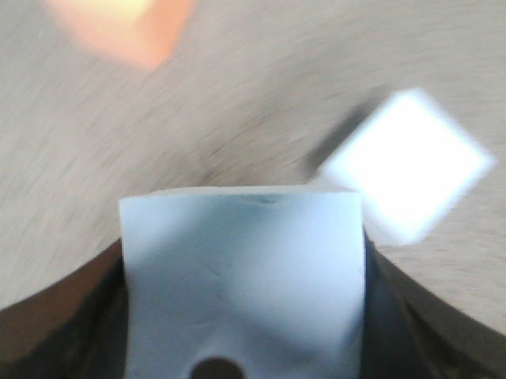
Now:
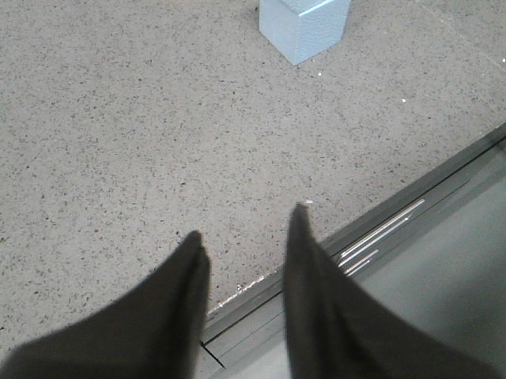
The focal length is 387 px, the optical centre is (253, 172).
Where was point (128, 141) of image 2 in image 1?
out of view
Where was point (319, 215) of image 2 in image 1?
out of view
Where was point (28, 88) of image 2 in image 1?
out of view
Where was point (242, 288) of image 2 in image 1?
out of view
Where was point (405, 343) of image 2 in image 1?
on the gripper
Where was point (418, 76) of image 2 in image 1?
out of view
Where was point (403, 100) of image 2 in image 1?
out of view
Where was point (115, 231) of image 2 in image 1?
out of view
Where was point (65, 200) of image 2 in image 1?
out of view
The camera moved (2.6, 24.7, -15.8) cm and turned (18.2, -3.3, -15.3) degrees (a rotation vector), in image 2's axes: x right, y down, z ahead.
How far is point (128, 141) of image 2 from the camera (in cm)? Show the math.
Same point in image 1: out of view, so can't triangulate
Depth ~ 33.3 cm
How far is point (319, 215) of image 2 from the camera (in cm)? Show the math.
Same point in image 1: out of view, so can't triangulate
Depth ~ 30.1 cm
